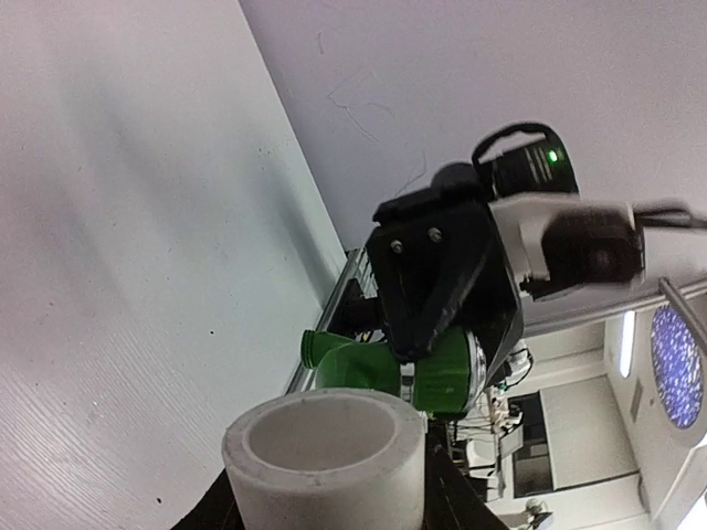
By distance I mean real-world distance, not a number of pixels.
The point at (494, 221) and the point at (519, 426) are 293 centimetres apart.
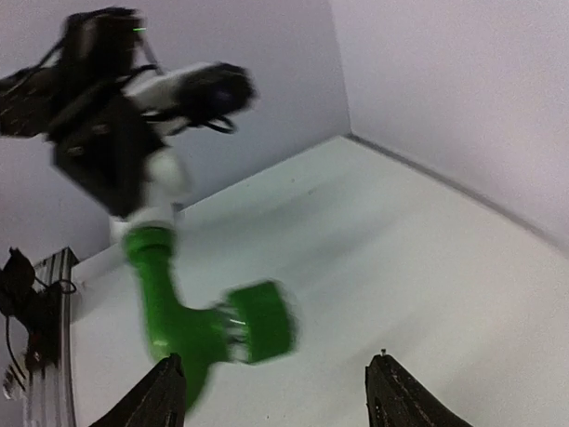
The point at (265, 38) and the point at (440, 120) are 39 centimetres apart.
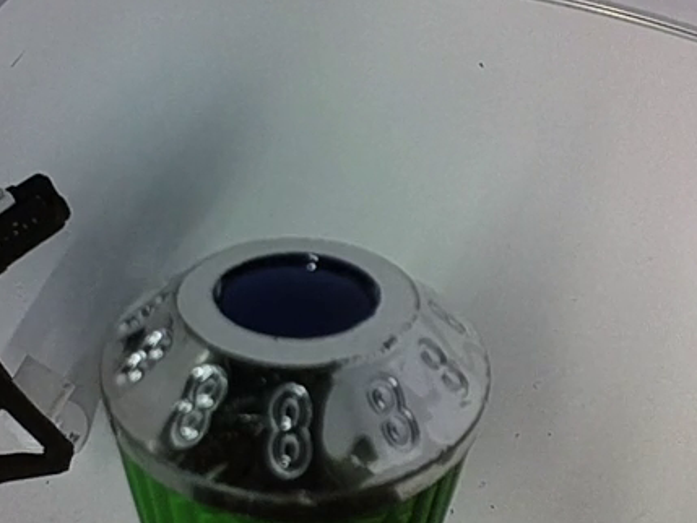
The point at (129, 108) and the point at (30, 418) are 31 centimetres apart.
